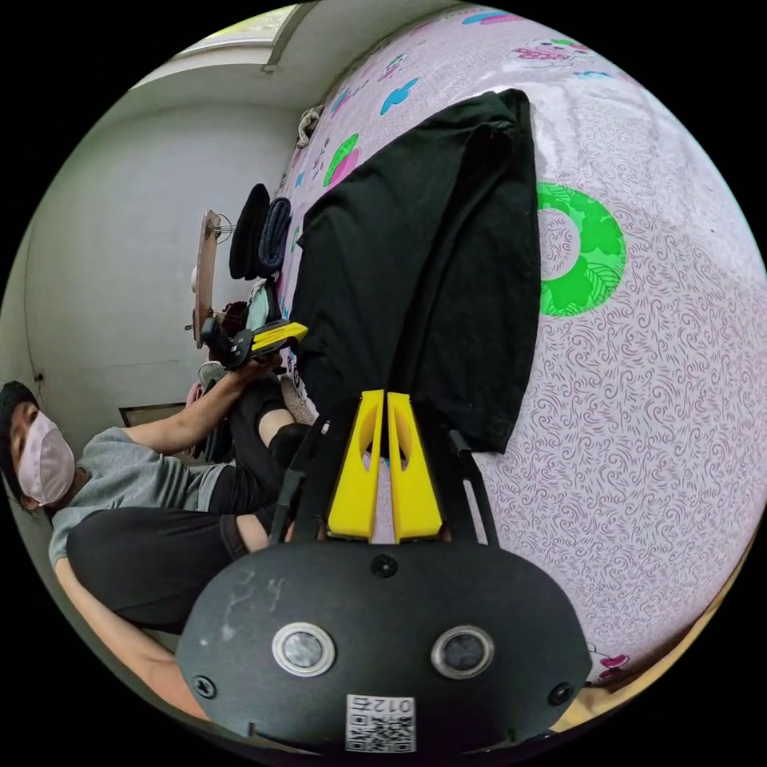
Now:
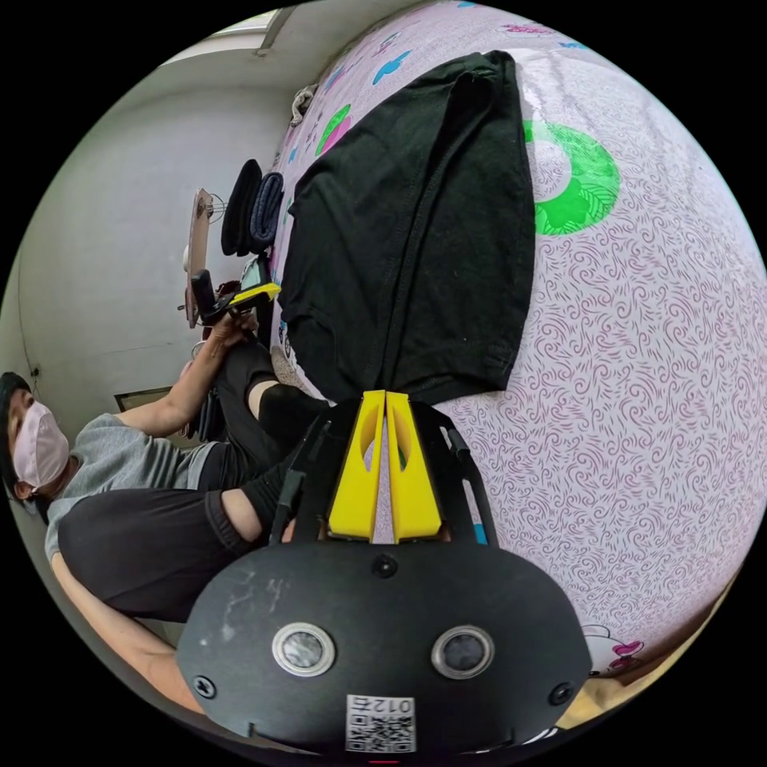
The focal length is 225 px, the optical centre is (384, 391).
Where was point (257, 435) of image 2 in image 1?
[266, 462]
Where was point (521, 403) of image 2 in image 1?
[516, 462]
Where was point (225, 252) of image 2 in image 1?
[233, 275]
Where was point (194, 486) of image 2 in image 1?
[205, 507]
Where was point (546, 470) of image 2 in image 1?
[536, 517]
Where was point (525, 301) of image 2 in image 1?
[524, 379]
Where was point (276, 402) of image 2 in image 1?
[290, 439]
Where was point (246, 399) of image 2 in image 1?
[256, 425]
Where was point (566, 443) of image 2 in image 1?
[552, 497]
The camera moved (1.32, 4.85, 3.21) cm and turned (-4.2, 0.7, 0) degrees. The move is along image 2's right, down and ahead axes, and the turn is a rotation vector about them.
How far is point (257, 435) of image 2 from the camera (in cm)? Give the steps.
Match in image 1: (266, 462)
Lens distortion: too large to triangulate
Depth ≈ 75.5 cm
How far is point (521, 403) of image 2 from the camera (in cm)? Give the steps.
Match in image 1: (516, 462)
Lens distortion: too large to triangulate
Depth ≈ 17.7 cm
